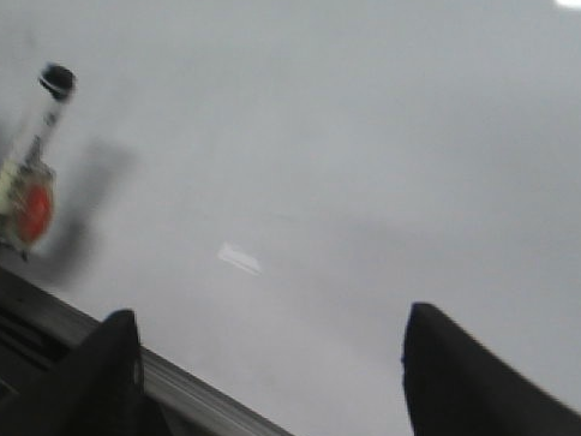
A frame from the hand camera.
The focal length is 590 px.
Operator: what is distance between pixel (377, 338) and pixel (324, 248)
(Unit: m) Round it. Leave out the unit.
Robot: 0.05
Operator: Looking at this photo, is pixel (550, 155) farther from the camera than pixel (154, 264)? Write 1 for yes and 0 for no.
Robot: 0
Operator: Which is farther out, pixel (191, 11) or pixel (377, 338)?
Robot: pixel (191, 11)
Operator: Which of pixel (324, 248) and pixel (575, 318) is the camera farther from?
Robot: pixel (324, 248)
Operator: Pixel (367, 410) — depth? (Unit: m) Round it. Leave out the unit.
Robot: 0.26
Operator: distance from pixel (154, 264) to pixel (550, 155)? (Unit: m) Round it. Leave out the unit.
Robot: 0.20
